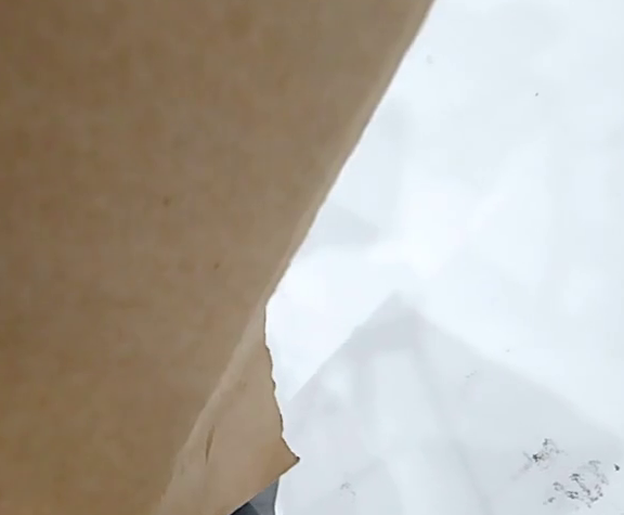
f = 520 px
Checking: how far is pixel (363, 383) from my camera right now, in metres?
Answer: 0.222
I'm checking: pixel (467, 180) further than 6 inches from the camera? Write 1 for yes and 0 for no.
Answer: 1
